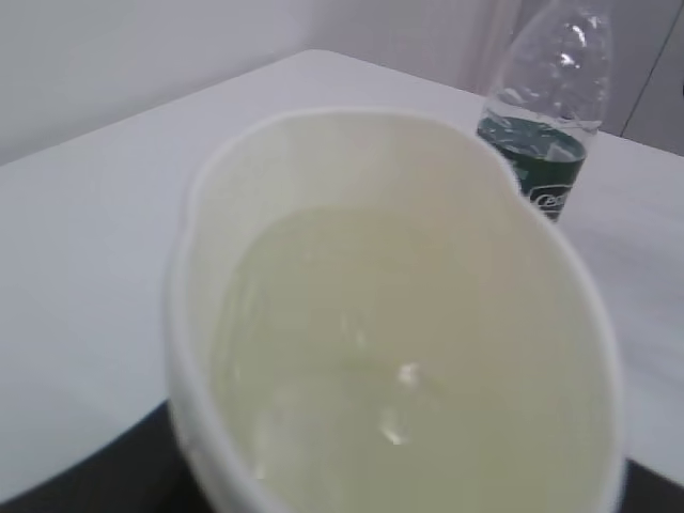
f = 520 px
1. In this photo, does point x=210, y=87 lie less than 20 centimeters from the point the shot was taken from?
No.
2. What's the depth to point x=29, y=317 (centimetres)? Round it.
Estimated at 24 centimeters.
3. How far are point x=183, y=174 and point x=29, y=317 from each other (centimetres)? Round it.
14 centimeters or so.
4. Give the 3D distance separating point x=183, y=202 and point x=210, y=87. (in centimetres) Round it.
About 21 centimeters.
5. Is point x=183, y=202 nearer to the point the photo was taken from than point x=201, y=71?
Yes.
6. Find which of point x=19, y=466 and point x=183, y=174 lies farther from the camera.
Point x=183, y=174, by depth.
7. Depth estimate for point x=521, y=141, please. (in centimetres) Round it.
I'd estimate 28 centimeters.
